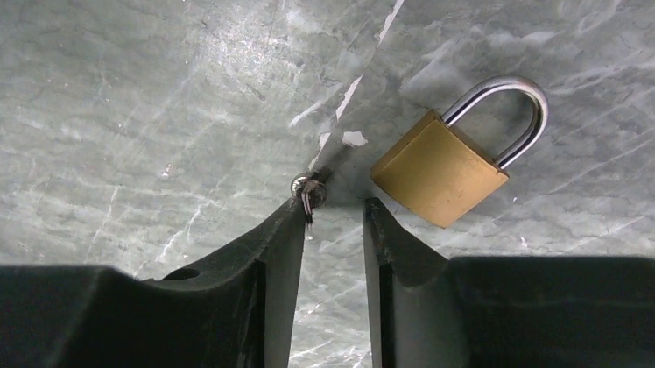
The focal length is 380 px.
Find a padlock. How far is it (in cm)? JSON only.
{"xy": [436, 173], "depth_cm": 13.1}
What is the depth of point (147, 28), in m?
0.117
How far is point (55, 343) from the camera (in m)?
0.031
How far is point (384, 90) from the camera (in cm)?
12.4
